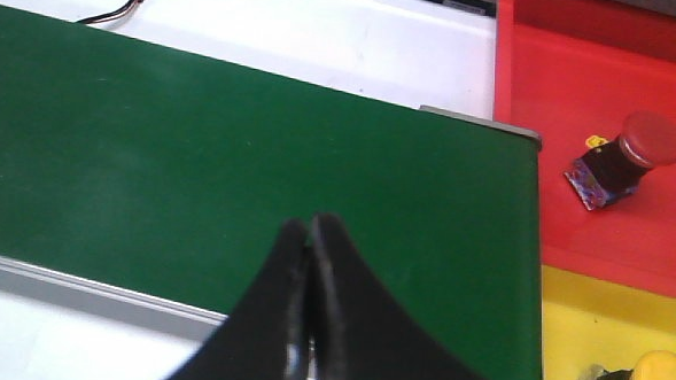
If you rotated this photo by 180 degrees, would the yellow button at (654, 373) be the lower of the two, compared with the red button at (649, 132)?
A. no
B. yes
A
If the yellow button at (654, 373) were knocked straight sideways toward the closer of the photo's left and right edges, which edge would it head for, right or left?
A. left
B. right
B
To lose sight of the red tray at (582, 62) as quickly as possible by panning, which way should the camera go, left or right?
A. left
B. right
A
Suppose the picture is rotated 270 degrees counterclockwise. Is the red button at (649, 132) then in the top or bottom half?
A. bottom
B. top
A
